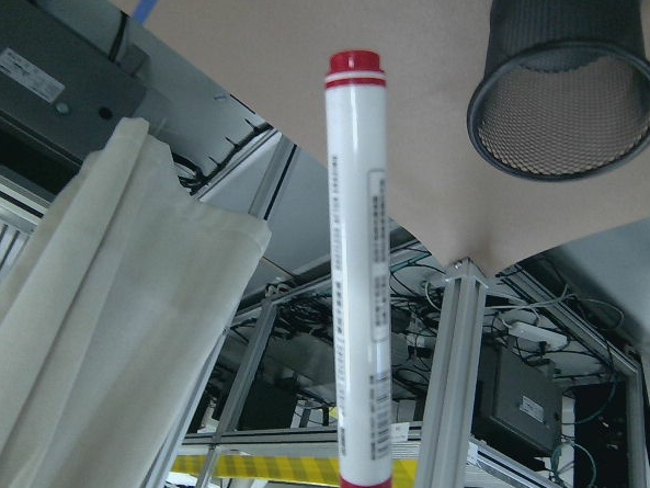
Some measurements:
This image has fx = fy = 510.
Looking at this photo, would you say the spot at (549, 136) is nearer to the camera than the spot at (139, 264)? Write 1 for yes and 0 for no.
1
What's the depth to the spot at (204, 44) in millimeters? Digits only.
411
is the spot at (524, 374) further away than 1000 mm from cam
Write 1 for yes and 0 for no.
1
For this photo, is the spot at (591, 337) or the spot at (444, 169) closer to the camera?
spot at (444, 169)
